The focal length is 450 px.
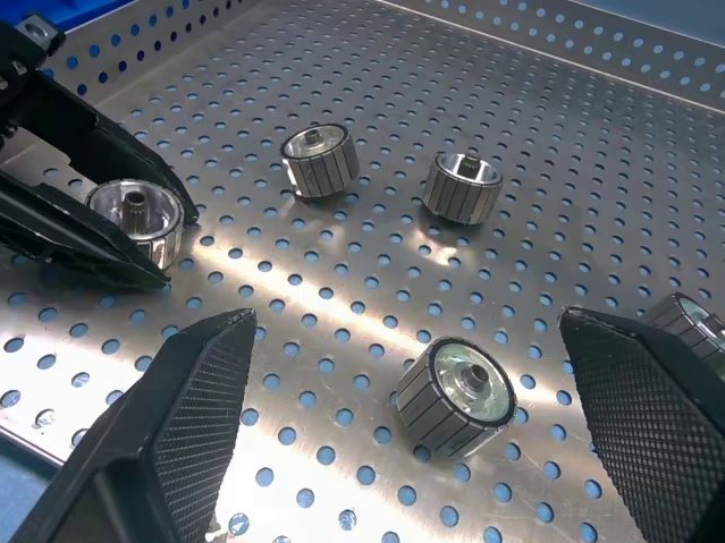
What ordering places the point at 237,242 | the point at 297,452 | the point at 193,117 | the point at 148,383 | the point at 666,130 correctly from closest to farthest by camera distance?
the point at 148,383, the point at 297,452, the point at 237,242, the point at 193,117, the point at 666,130

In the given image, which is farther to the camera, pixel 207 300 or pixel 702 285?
pixel 702 285

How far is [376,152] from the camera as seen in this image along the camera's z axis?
275mm

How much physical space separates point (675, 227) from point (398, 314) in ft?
0.636

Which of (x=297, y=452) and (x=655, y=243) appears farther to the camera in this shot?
(x=655, y=243)

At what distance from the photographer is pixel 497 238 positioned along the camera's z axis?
0.245 meters

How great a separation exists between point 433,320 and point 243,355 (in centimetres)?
12.6

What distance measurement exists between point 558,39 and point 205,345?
416 millimetres

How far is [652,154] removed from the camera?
316mm

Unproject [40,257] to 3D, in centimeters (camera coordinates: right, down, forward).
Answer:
(-11.4, -0.5, 15.6)

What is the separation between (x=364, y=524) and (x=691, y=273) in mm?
224

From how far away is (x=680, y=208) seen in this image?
28.3cm

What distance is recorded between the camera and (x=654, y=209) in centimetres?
27.9

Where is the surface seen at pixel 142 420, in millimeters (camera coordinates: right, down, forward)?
(-30, 20, 60)

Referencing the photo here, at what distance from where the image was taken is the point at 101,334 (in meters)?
0.173

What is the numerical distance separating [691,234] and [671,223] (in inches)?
0.48

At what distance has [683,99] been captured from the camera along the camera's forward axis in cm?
37.4

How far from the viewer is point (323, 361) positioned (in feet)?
0.609

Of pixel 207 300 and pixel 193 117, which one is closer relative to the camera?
pixel 207 300

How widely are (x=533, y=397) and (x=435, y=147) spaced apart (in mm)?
165

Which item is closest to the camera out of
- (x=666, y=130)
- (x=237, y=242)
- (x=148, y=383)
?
(x=148, y=383)

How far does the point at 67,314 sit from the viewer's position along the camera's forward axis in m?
0.175

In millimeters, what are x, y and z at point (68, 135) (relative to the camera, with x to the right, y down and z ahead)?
(-124, -57, 186)
